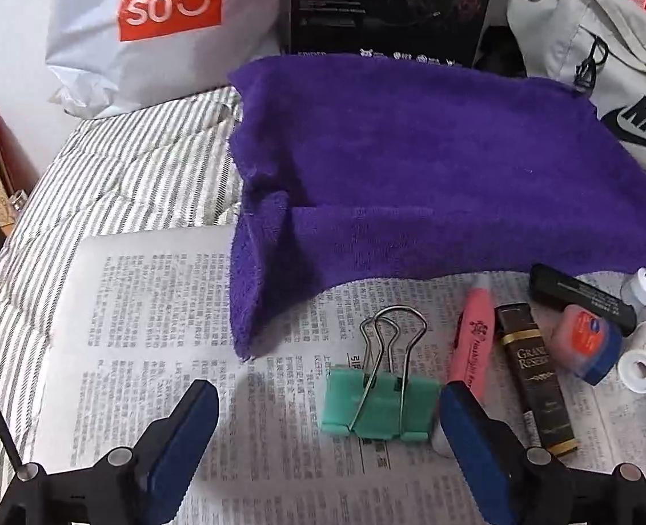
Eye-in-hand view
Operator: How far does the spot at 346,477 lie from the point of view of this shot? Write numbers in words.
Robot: one hundred twelve millimetres
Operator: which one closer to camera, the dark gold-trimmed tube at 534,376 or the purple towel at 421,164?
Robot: the dark gold-trimmed tube
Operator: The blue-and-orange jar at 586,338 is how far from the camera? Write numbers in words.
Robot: one hundred twenty-seven millimetres
